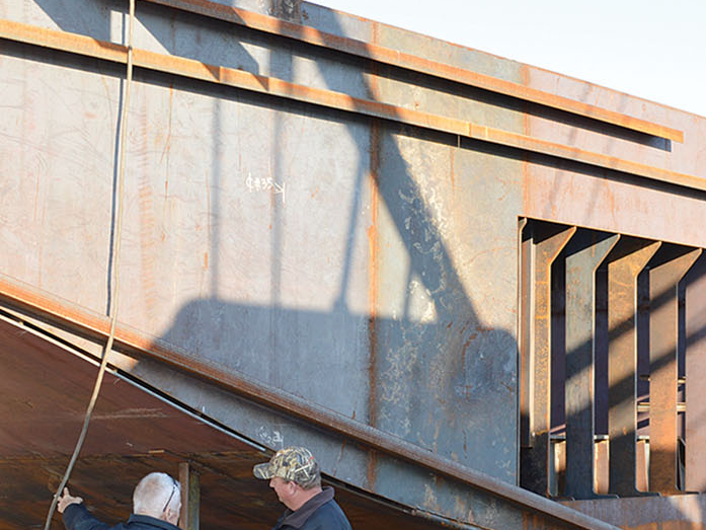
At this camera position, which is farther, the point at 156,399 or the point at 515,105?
the point at 515,105

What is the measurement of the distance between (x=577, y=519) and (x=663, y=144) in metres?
3.02

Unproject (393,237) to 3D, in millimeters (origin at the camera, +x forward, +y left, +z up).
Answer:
(7710, -245, 163)

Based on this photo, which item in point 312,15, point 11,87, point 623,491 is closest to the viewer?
point 11,87

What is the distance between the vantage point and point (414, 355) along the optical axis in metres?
7.74

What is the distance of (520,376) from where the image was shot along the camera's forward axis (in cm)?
862

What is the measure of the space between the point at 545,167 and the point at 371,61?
5.47ft

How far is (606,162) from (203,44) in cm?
336

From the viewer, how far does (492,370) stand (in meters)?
8.18

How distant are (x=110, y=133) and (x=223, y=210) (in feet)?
2.56

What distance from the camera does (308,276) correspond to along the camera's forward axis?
23.7 ft

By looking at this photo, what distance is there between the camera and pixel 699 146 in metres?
9.91

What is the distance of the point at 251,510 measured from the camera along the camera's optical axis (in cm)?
782

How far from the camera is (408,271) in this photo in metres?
7.78

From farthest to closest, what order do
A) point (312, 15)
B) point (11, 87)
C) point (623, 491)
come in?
point (623, 491)
point (312, 15)
point (11, 87)

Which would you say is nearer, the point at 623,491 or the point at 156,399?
the point at 156,399

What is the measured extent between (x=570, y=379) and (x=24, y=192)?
15.8ft

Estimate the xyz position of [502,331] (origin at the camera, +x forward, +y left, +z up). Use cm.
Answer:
(830, -98, -44)

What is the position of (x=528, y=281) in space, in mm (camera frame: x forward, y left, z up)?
(8932, -1231, -118)

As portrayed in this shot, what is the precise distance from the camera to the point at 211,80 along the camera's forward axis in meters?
6.80

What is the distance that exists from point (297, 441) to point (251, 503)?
3.14 feet

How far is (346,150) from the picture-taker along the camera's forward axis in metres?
7.49
